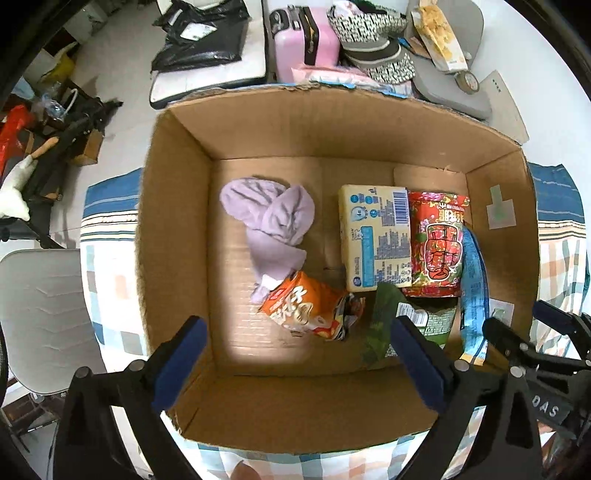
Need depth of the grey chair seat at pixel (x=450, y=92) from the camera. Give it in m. 0.536 metres from the camera.
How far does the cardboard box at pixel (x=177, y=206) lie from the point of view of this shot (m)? It's roughly 0.154 metres from the lens.
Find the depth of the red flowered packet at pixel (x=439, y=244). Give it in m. 0.192 metres, roughly.
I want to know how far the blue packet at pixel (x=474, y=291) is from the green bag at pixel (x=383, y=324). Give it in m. Approximately 0.095 metres.
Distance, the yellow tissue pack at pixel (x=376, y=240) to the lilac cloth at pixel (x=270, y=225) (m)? Just about 0.086 metres.
